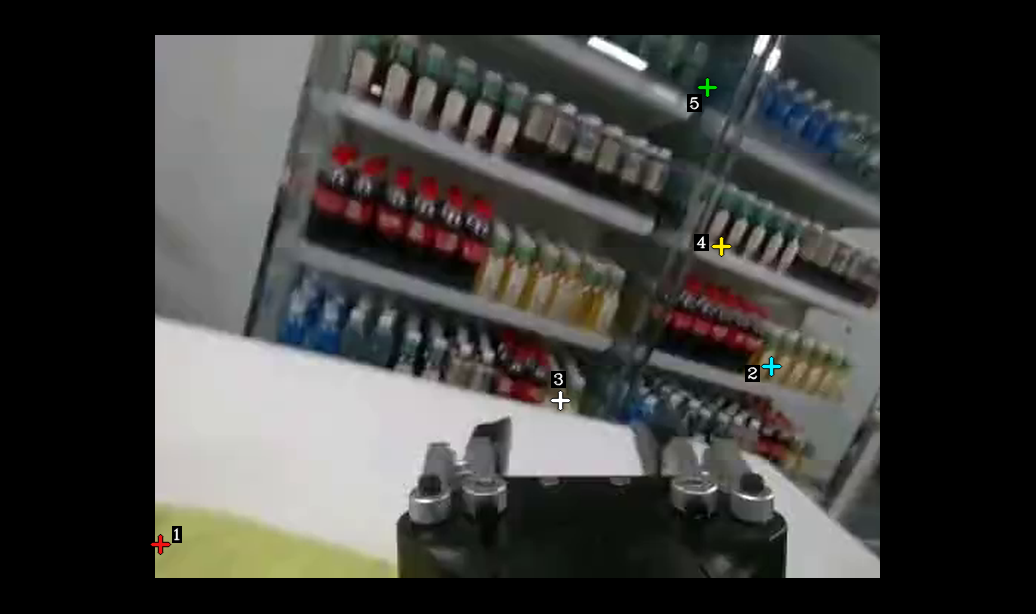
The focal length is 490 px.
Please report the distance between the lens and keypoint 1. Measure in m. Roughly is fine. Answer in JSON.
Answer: {"value_m": 0.3}
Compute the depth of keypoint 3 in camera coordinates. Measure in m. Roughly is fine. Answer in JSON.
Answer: {"value_m": 1.5}
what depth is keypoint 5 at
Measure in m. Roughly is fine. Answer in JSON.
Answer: {"value_m": 1.3}
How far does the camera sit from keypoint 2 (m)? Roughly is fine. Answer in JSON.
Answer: {"value_m": 1.6}
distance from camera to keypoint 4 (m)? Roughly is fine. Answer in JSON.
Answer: {"value_m": 1.5}
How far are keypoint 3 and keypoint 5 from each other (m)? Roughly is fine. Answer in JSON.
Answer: {"value_m": 1.0}
